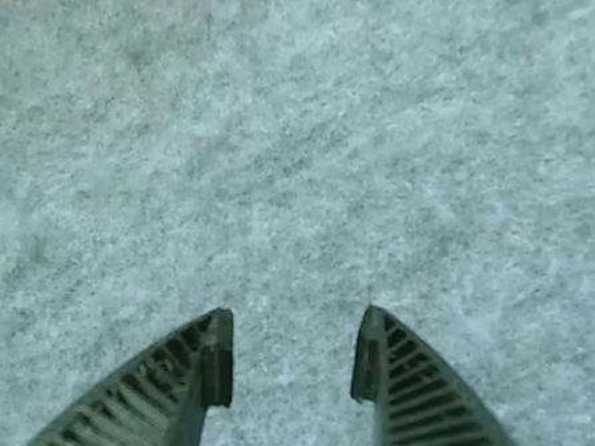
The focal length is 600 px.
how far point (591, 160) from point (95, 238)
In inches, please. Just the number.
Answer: 5.5
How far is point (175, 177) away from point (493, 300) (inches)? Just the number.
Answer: 3.8
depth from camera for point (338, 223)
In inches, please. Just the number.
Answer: 6.6
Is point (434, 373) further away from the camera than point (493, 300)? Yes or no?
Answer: no
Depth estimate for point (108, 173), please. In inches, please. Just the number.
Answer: 7.3
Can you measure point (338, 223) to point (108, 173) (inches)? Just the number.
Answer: 2.9
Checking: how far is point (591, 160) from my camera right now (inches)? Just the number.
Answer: 6.2
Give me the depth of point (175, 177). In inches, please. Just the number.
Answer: 7.1
